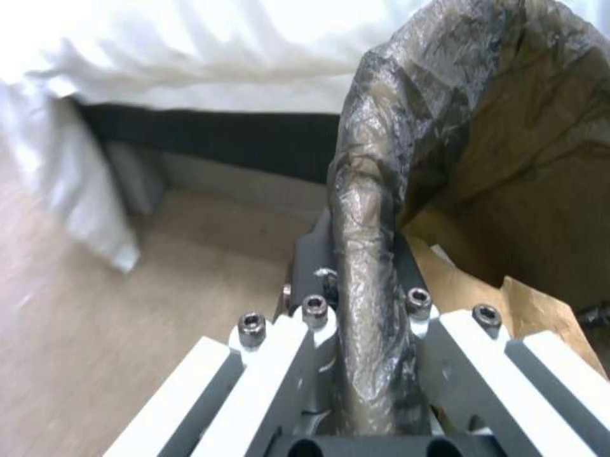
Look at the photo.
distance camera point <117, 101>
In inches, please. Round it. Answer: 19 inches
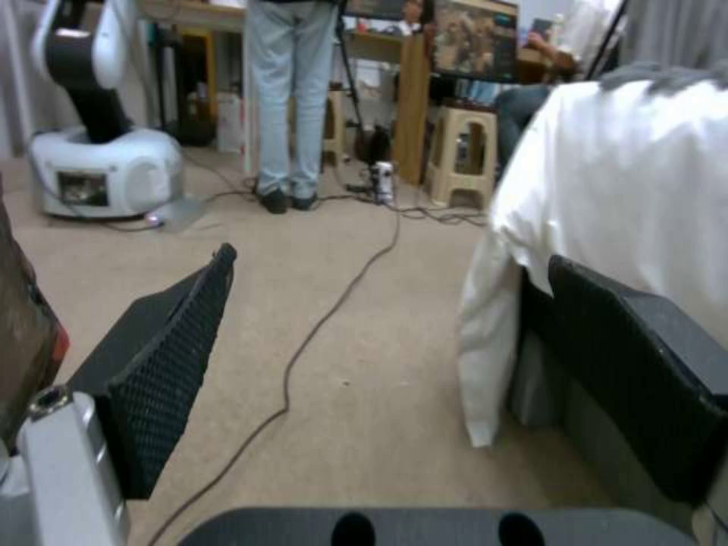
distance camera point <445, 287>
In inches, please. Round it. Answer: 49 inches
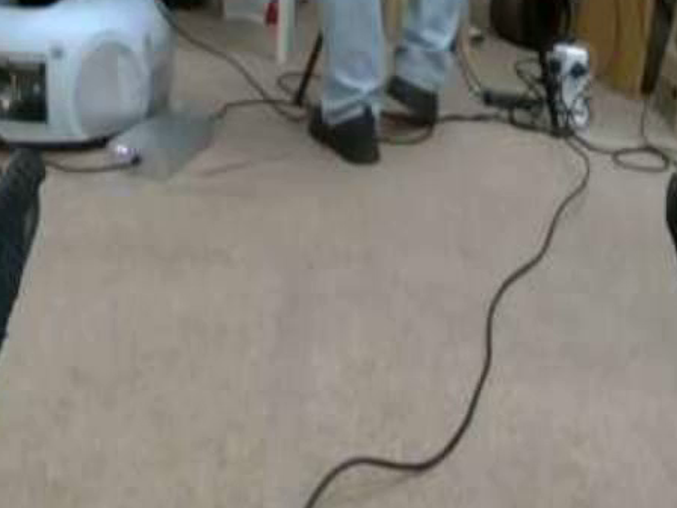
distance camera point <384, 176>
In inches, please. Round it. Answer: 59 inches
